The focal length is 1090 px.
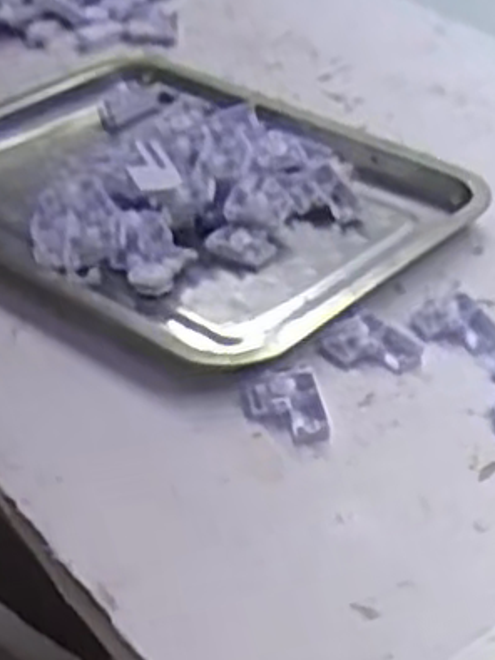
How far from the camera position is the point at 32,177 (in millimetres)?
763

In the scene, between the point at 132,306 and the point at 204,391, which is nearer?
the point at 204,391

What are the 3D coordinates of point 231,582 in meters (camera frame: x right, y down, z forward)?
(-0.007, 0.110, 0.466)

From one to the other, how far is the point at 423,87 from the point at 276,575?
0.510 m

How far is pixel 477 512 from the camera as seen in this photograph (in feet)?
1.612

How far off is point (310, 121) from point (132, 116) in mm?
135

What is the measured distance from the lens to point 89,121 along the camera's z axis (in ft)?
2.732

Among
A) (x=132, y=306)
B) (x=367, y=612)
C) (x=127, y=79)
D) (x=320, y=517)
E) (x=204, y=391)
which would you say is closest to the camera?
(x=367, y=612)

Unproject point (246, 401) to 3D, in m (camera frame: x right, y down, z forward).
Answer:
(0.000, 0.037, 0.557)

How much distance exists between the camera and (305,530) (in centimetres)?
48.6

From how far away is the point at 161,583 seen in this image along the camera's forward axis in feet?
1.542

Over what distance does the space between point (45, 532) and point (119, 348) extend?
13.9cm

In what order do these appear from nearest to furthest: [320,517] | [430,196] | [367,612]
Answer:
1. [367,612]
2. [320,517]
3. [430,196]

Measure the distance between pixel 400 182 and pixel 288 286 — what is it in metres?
0.133

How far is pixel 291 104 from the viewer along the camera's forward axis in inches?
32.38

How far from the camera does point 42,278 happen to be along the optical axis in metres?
0.643

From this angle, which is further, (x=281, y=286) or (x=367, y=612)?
(x=281, y=286)

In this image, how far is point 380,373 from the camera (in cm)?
57.7

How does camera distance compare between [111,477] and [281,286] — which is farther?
[281,286]

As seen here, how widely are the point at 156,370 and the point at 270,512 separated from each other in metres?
0.125

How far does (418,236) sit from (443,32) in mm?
340

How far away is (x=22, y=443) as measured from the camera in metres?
0.552

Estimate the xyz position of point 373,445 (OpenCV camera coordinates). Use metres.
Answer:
(0.062, 0.057, 0.533)
